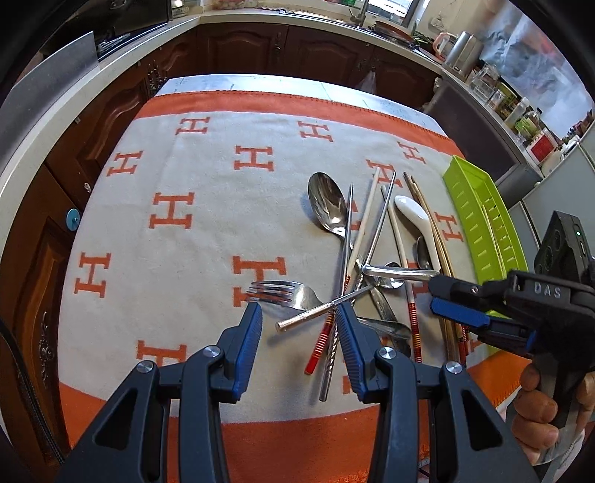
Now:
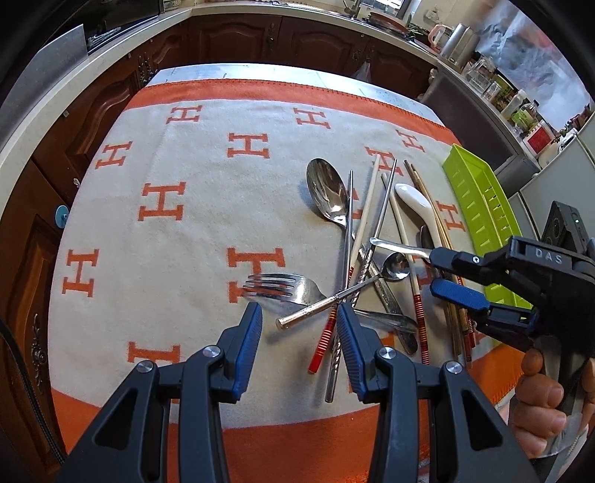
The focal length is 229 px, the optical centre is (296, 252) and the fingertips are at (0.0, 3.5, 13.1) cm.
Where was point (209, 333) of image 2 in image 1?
[214, 335]
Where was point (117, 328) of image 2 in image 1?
[127, 328]
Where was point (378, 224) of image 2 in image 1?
[375, 236]
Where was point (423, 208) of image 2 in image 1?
[420, 220]
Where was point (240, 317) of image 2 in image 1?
[240, 317]
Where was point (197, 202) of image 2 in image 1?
[205, 211]
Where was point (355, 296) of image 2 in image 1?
[351, 303]
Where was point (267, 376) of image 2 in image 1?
[267, 376]
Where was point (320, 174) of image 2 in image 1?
[321, 188]
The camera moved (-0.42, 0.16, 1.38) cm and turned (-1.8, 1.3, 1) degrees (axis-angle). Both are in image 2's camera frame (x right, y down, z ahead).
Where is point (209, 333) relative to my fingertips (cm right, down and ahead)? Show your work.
Same point in image 1: (214, 335)
Lens distortion: too large to triangulate
Estimated depth: about 15.5 cm
Right of the camera: about -6.4 cm
Down from the camera: about 6.1 cm
From the fingertips = (right, down, depth) - fingertips = (-6.4, 6.1, 15.5) - (0.0, 3.5, 13.1) = (-6.4, 2.6, 2.4) cm
Between the fingers? no
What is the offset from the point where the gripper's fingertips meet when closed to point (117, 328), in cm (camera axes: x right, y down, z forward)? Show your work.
Same point in image 1: (127, 328)
Lens distortion: too large to triangulate
Estimated depth: about 13.7 cm
Right of the camera: about -14.6 cm
Down from the camera: about 6.3 cm
From the fingertips = (right, down, depth) - fingertips = (-14.6, 6.3, 13.7) - (0.0, 3.5, 13.1) = (-14.6, 2.8, 0.6) cm
Between the fingers? no
